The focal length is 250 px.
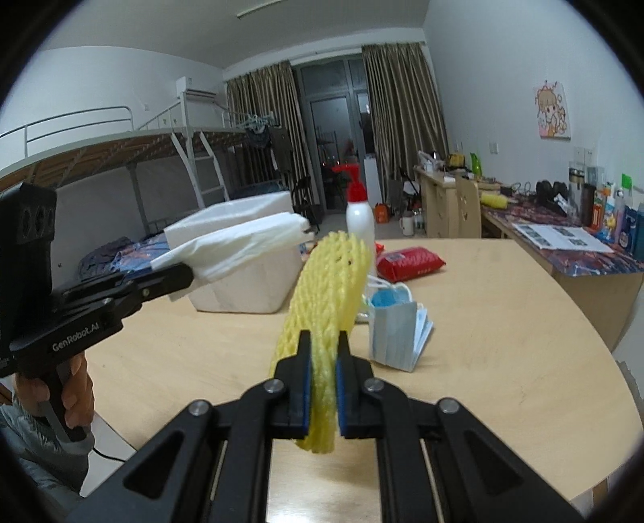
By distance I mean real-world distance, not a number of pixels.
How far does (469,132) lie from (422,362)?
2674mm

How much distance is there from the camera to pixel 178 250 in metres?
0.150

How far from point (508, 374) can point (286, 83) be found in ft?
13.583

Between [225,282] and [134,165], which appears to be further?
[134,165]

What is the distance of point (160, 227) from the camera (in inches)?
87.38

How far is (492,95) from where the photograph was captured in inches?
46.05

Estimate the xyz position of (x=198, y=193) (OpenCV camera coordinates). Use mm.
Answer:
(-955, -621, 1662)

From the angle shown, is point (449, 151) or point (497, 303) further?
point (449, 151)

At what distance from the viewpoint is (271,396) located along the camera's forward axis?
6.8 centimetres

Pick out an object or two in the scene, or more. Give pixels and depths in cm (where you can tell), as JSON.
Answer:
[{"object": "floppy yellow foam net", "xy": [328, 293]}, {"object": "counter", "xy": [502, 342], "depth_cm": 23.5}]

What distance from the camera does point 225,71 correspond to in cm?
295.8

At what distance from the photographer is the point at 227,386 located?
247 mm

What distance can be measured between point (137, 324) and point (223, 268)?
0.391 meters

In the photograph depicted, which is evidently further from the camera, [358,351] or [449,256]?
[449,256]

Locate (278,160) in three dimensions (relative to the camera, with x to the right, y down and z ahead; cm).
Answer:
(-62.1, -160.9, 320.5)

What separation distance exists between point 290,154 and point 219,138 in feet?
4.081

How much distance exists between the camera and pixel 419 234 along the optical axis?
2.599 metres

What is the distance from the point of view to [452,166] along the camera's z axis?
2252mm
